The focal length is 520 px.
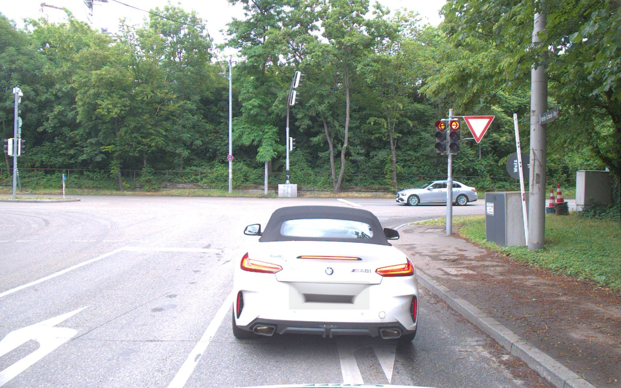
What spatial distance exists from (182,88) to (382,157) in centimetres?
1625

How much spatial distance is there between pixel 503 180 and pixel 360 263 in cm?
4081

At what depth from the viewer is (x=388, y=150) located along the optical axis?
4093cm

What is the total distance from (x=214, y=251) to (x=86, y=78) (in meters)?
29.9

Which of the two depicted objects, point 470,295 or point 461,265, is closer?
point 470,295

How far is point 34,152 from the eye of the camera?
133 ft

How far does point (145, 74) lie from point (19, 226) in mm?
25732

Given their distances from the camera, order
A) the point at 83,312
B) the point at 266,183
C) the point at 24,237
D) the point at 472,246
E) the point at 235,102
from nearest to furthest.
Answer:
1. the point at 83,312
2. the point at 472,246
3. the point at 24,237
4. the point at 266,183
5. the point at 235,102

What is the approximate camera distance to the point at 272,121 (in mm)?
41425

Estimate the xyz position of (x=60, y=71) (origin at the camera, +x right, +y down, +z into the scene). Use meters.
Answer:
(-18.36, -8.22, 37.62)

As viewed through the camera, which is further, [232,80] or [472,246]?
[232,80]

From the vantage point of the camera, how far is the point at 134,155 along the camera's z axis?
38.4 meters

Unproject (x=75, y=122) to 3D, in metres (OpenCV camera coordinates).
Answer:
(-18.09, -4.91, 39.28)

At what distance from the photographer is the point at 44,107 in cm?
4360

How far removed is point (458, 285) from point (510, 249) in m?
3.88

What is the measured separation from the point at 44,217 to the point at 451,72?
629 inches

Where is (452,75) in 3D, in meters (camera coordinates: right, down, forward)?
(4.25, -3.42, 16.23)

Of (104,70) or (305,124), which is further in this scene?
(305,124)

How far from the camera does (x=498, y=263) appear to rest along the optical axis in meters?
10.0

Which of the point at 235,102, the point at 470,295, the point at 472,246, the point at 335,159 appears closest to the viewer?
the point at 470,295

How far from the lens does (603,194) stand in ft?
64.2

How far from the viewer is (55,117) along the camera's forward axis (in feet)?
124

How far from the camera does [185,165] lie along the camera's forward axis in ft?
142
